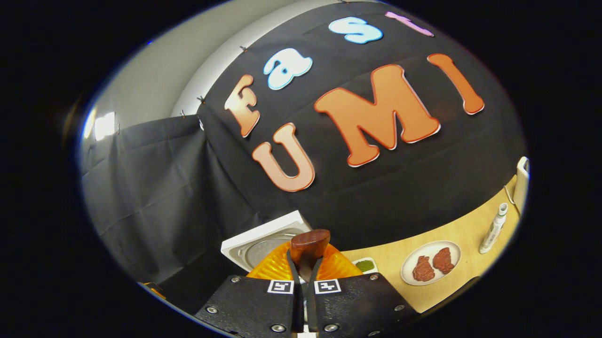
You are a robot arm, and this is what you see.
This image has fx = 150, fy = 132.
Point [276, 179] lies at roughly 733 mm from the camera.
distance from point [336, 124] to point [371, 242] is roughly 629 mm
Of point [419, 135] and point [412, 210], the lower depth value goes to point [419, 135].
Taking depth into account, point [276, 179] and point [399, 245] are 651 mm apart.
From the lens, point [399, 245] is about 420 mm away.
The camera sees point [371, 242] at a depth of 598 mm.
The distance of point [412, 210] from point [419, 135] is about 317 mm.
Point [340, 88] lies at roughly 427 mm from the camera.
